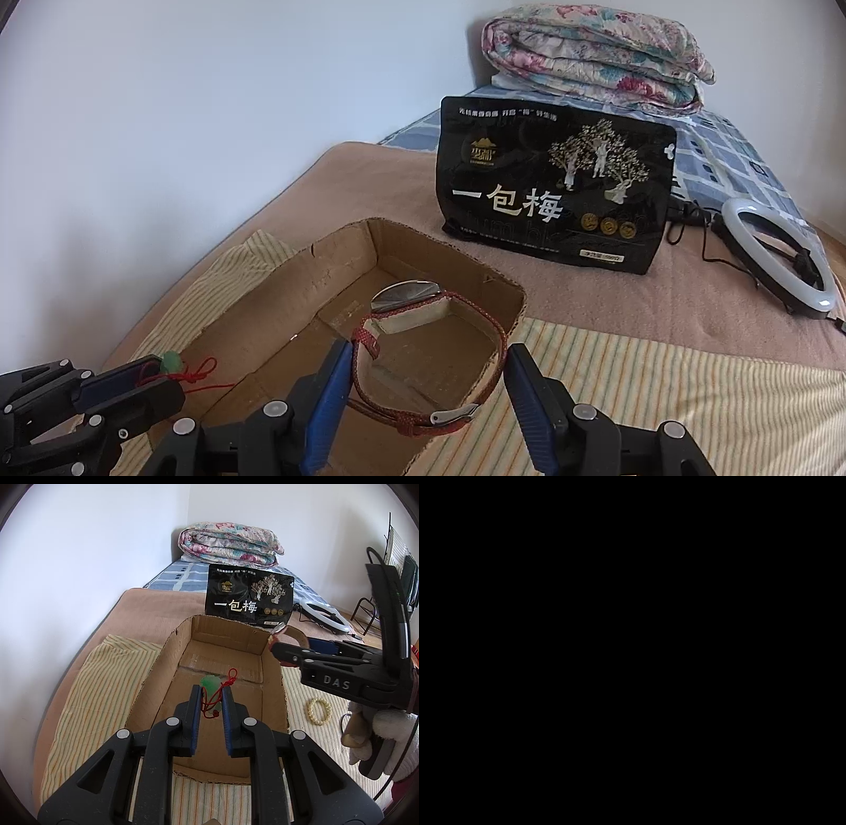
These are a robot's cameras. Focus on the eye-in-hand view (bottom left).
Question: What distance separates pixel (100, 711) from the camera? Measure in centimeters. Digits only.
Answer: 19.9

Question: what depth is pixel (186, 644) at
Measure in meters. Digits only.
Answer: 0.316

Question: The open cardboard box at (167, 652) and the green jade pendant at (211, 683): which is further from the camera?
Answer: open cardboard box

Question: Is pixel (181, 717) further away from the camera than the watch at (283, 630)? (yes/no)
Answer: no

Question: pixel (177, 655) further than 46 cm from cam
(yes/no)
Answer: no

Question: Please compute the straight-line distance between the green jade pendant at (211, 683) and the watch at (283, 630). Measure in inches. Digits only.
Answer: 4.9

